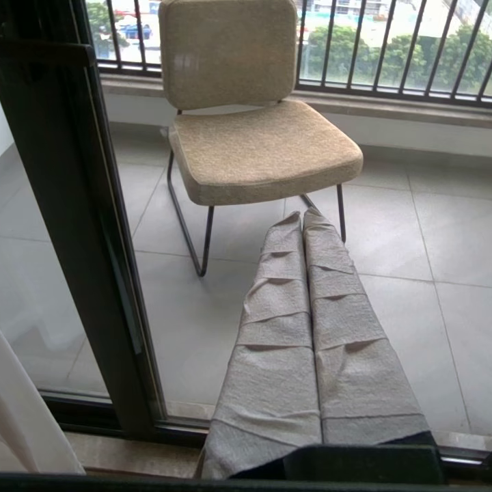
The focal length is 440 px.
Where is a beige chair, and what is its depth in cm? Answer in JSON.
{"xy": [249, 116], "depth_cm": 169.4}
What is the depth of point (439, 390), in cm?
129.5
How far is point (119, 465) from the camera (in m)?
1.061
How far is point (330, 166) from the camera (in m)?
1.427
